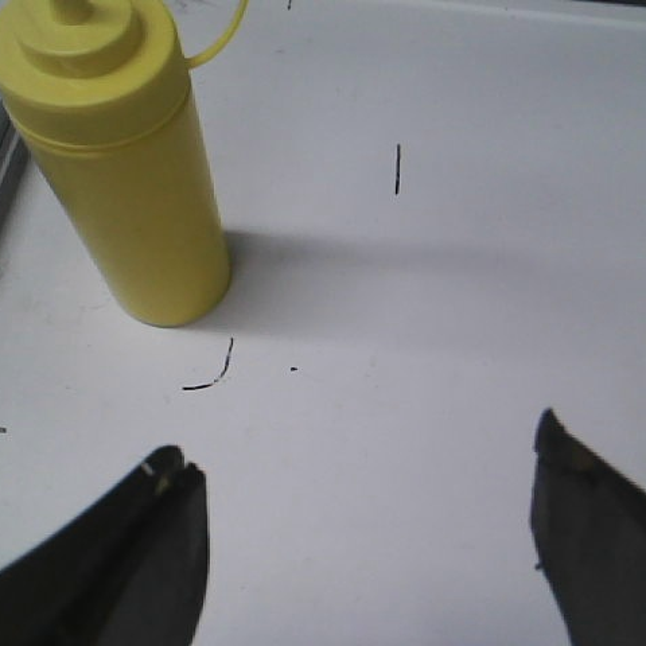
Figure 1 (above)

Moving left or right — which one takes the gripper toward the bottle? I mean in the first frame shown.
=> left
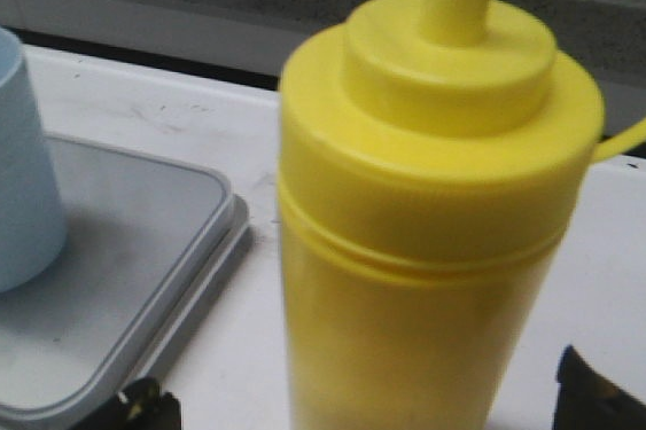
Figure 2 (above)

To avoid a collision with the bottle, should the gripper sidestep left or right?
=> left
